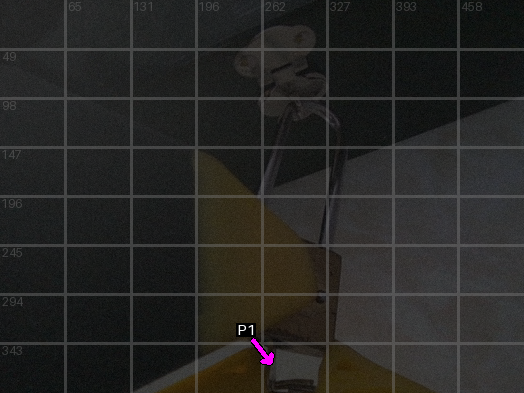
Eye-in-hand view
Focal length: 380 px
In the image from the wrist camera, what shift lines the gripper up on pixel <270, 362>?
Left by 0.1 inches; up by 0.4 inches.
